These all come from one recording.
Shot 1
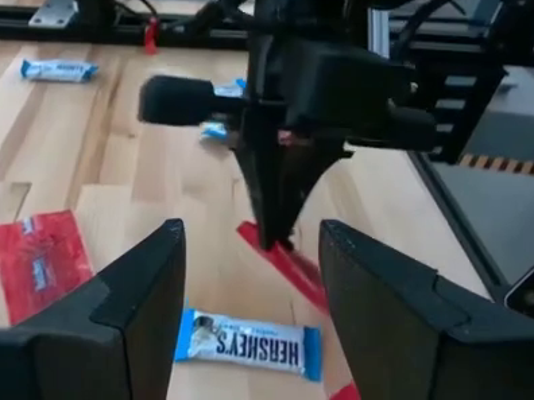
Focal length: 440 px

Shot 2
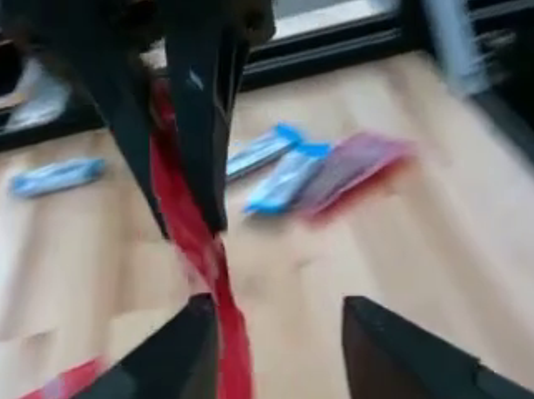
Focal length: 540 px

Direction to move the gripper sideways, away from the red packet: left.
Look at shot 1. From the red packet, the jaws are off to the right as seen in the photo.
